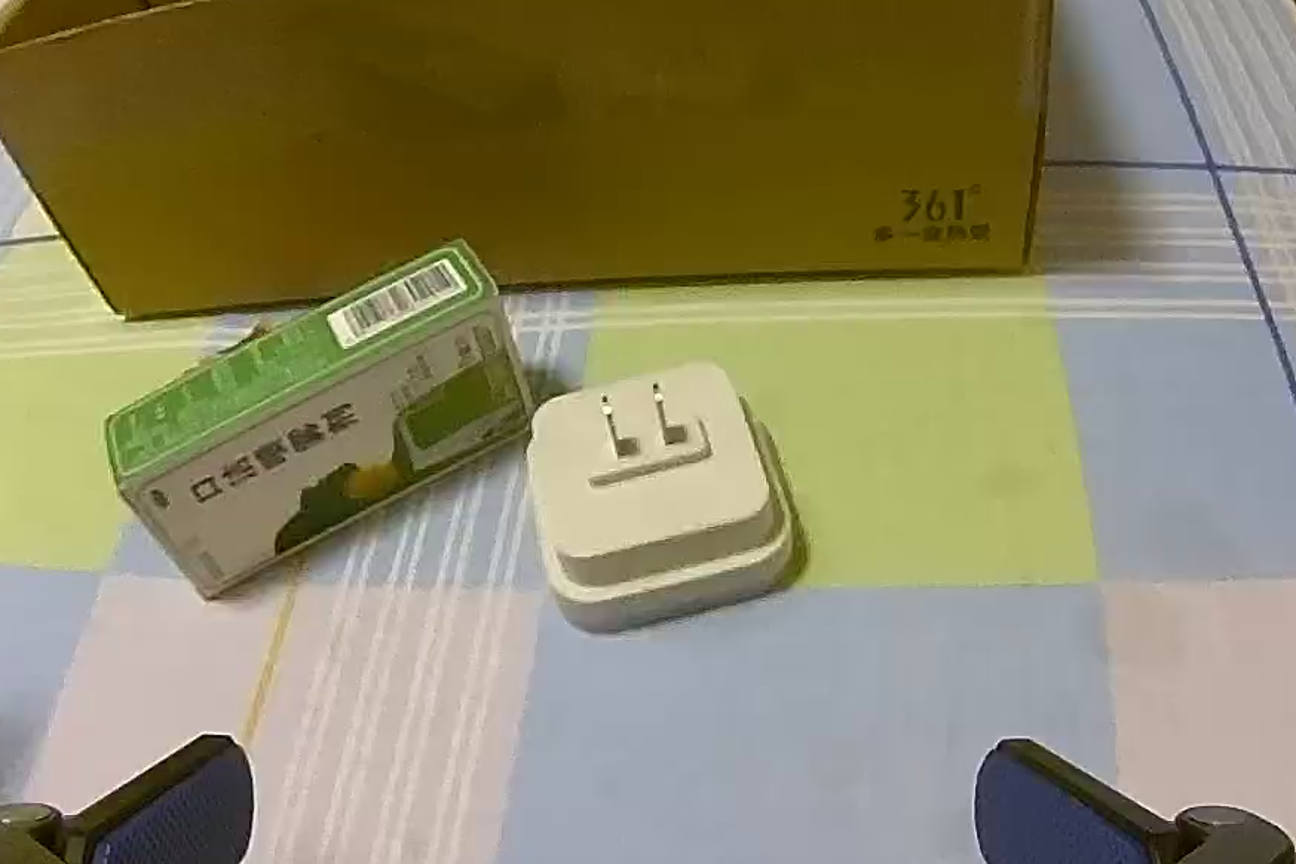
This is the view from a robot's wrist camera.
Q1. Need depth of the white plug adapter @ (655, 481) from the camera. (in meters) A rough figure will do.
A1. 0.28

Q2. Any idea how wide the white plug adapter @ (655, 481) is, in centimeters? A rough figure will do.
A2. 6

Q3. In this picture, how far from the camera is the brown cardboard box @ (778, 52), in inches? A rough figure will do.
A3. 11

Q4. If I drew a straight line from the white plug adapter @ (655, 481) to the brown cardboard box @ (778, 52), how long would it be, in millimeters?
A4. 119

